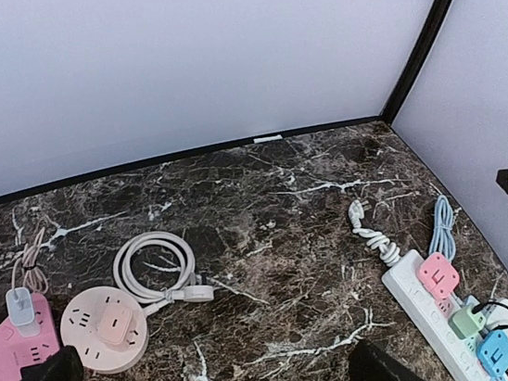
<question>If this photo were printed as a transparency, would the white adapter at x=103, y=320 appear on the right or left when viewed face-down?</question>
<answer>right</answer>
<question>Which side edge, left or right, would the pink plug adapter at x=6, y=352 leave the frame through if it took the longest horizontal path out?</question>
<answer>right</answer>
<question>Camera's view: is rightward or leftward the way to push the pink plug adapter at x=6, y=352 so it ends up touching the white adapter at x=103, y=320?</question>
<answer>rightward</answer>
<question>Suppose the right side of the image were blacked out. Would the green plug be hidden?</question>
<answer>yes</answer>
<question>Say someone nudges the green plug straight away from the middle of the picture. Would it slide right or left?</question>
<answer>right</answer>
